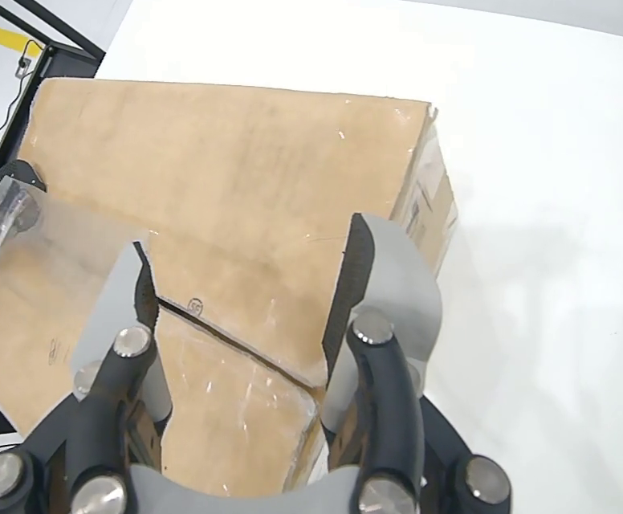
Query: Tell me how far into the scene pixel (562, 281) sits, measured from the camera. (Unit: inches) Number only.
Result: 10.8
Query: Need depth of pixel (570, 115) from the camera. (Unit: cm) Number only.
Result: 28.5
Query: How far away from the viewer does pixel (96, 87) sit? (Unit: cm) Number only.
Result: 25.2
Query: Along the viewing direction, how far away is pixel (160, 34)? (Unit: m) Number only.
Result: 0.486
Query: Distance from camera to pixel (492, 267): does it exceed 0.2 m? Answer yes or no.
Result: yes
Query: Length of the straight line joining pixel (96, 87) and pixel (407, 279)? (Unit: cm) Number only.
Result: 26.7
